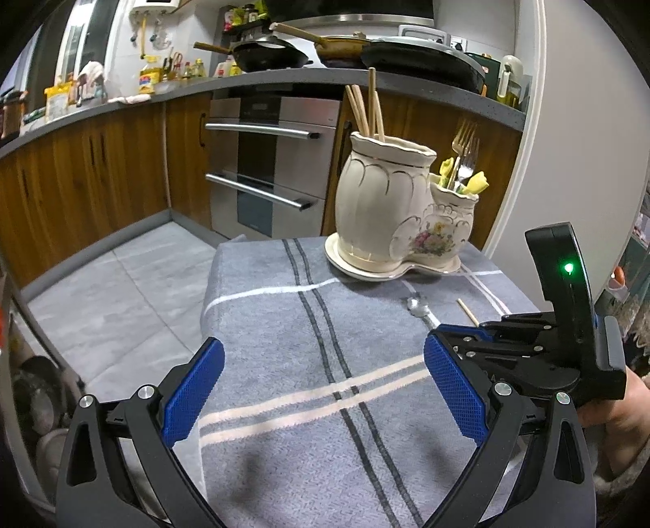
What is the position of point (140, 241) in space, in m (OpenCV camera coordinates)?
(-1.039, -0.154, 1.123)

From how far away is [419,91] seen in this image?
402 mm

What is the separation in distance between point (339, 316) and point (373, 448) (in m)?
0.126

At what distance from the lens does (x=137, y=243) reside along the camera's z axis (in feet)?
3.602

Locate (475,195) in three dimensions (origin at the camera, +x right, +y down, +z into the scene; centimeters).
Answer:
(17.2, -8.3, 24.0)

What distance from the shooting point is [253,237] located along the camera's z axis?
945 mm

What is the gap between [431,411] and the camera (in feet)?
0.516

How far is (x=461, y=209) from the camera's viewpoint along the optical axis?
238mm

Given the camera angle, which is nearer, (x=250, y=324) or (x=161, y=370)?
(x=250, y=324)

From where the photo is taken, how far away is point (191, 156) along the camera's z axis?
95.1 cm

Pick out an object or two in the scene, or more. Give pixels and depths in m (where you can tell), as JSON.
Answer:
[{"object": "white wall", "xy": [581, 134]}, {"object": "oven", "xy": [268, 171], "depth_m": 0.756}]

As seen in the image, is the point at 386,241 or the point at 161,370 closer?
the point at 386,241

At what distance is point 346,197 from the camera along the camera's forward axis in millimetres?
228

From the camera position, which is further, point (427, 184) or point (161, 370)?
point (161, 370)

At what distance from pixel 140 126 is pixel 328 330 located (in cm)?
137.3

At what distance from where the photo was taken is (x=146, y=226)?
117.7 cm

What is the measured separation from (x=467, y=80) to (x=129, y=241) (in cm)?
163.2

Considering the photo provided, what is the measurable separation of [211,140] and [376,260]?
92.2 centimetres
